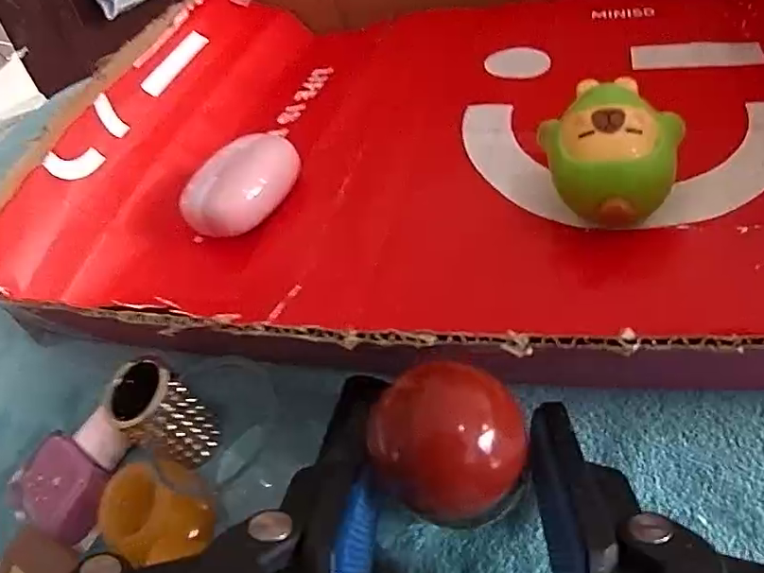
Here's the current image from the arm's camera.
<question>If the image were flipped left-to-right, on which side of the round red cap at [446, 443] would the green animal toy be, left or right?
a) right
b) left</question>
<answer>b) left</answer>
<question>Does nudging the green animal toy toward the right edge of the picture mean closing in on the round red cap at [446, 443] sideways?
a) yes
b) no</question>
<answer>b) no</answer>
